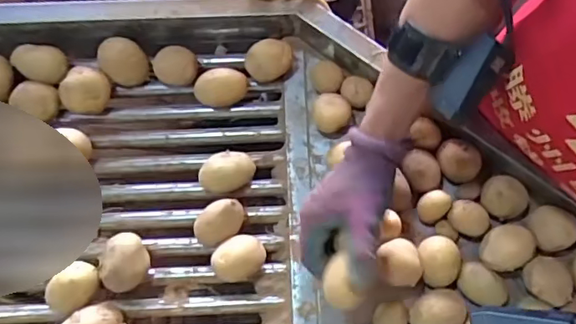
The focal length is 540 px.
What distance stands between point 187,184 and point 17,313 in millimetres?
214

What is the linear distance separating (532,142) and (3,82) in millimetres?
535

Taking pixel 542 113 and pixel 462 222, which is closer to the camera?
pixel 542 113

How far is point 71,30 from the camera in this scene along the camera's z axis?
0.602 meters

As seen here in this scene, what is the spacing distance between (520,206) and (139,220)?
0.402 m

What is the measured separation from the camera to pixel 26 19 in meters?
0.585

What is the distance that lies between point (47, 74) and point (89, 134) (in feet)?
0.257

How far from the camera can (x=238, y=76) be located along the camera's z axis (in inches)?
22.95

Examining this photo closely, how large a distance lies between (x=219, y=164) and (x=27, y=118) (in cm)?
20.3

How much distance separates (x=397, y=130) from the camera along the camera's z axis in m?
0.457

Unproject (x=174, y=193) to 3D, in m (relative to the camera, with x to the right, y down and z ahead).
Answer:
(-0.124, 0.034, 0.594)

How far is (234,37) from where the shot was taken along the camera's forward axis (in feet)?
2.076

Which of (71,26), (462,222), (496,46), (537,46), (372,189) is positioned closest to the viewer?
(537,46)

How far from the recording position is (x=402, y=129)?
45.7 cm

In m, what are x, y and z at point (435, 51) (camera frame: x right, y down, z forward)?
(0.119, -0.089, 0.423)

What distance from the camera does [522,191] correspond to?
535 millimetres

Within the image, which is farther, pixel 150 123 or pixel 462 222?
pixel 150 123

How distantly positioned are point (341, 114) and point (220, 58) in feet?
0.556

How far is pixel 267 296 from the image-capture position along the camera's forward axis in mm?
559

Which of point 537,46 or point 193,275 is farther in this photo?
point 193,275

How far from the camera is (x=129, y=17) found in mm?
589

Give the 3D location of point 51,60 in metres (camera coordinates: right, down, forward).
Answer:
(-0.256, -0.110, 0.593)

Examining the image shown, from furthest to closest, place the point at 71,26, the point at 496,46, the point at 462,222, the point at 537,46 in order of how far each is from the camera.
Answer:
the point at 71,26, the point at 462,222, the point at 496,46, the point at 537,46
